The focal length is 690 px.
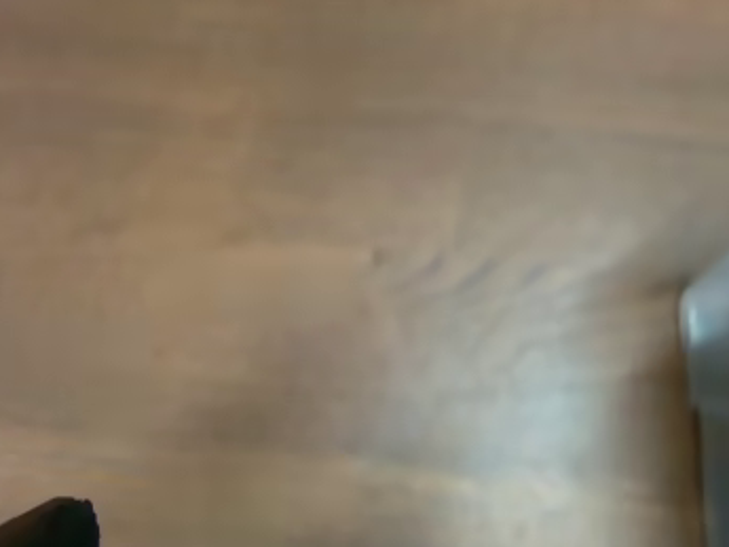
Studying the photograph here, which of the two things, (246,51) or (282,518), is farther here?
(246,51)

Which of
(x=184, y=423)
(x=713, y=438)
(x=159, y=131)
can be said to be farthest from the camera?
(x=159, y=131)

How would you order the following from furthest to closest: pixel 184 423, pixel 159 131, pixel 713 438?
pixel 159 131 > pixel 184 423 > pixel 713 438

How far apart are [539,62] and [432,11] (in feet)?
0.254

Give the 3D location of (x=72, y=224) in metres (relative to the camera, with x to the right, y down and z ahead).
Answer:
(-0.170, -0.028, 0.420)

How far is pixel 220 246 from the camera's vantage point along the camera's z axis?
16.23 inches

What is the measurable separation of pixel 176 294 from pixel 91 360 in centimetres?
5.8

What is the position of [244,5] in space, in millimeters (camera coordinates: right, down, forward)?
(-76, -172, 455)

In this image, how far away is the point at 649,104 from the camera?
0.423 metres

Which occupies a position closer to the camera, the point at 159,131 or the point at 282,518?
the point at 282,518

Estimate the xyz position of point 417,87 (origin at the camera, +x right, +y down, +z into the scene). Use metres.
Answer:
(0.034, -0.117, 0.434)

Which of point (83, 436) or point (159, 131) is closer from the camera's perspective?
point (83, 436)

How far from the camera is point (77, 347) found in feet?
1.314

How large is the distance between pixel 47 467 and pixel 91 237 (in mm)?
131

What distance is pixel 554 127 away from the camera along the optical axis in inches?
16.63

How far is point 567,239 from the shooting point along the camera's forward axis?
403 millimetres

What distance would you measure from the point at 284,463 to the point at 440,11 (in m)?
0.298

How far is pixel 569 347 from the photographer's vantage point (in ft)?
1.267

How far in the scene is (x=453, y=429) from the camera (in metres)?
0.378

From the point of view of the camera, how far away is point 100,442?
15.19 inches

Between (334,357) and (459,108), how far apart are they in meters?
0.173

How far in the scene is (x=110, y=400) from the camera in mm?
392

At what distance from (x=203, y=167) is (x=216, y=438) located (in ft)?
0.527
